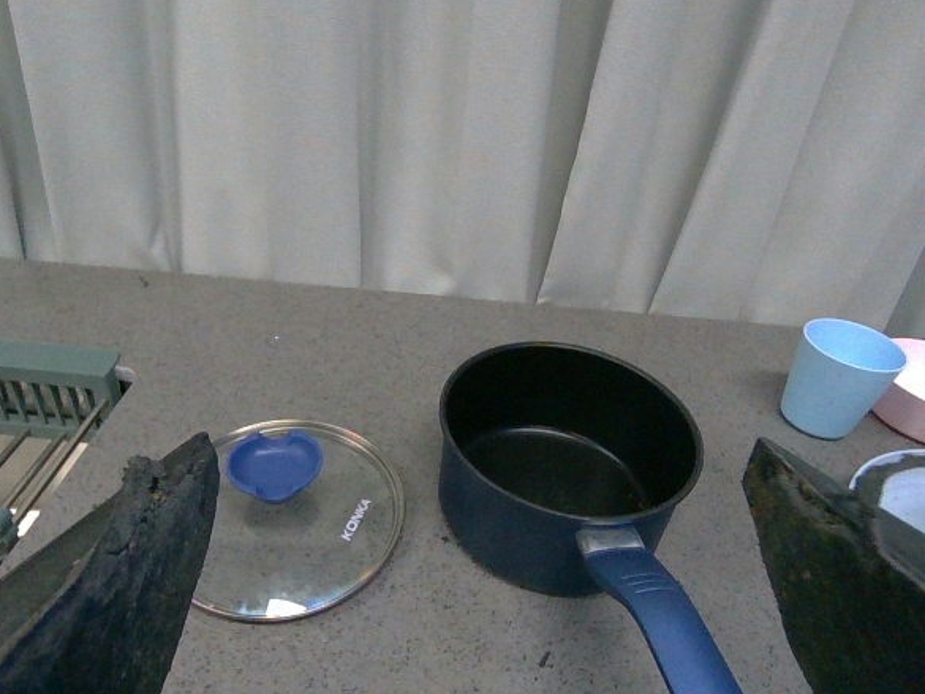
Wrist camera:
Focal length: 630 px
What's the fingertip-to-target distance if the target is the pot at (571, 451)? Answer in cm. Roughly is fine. Approx. 42 cm
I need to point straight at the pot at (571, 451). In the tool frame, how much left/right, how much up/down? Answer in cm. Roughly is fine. Right: 11 cm and down: 26 cm
